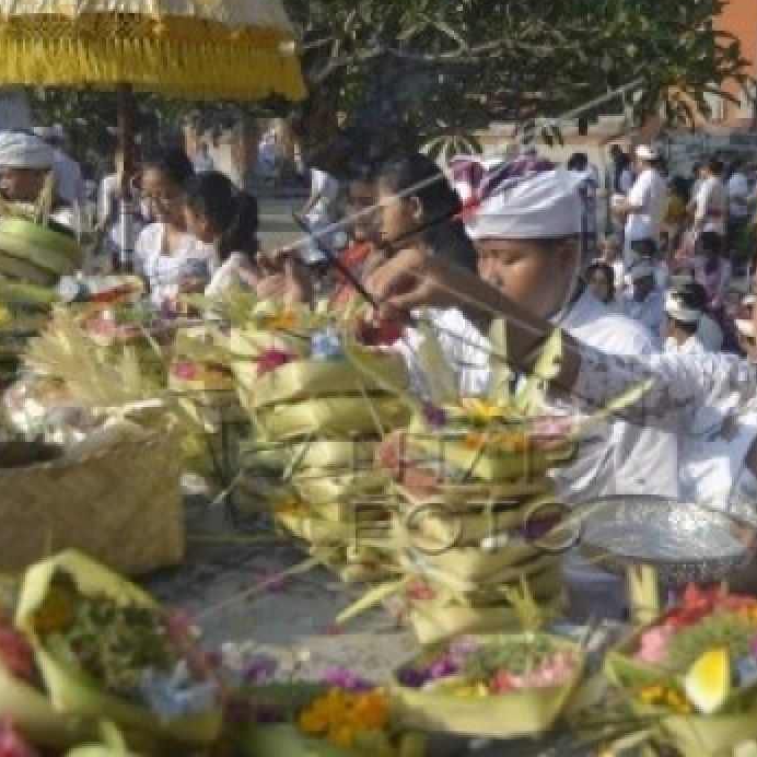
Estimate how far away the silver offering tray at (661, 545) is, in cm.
165.1
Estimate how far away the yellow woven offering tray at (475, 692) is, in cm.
115.8
